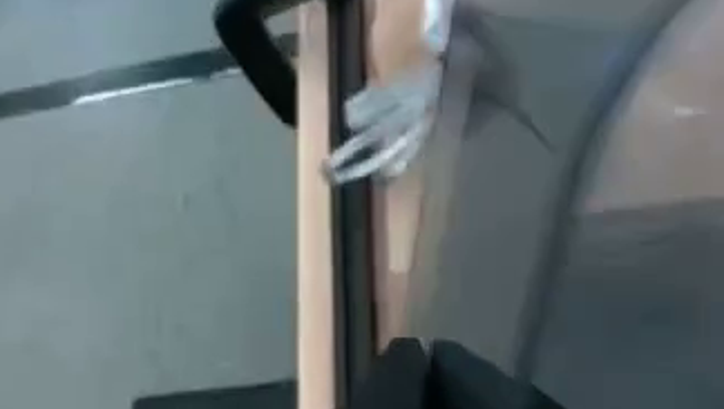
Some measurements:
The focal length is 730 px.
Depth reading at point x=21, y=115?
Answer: 5.8 ft
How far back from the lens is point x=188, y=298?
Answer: 4.6 ft
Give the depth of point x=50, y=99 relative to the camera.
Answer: 5.8 ft
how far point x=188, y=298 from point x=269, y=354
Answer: 0.7 ft
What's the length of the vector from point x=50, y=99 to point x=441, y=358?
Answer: 6.1 ft
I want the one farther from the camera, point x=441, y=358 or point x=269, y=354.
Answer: point x=269, y=354
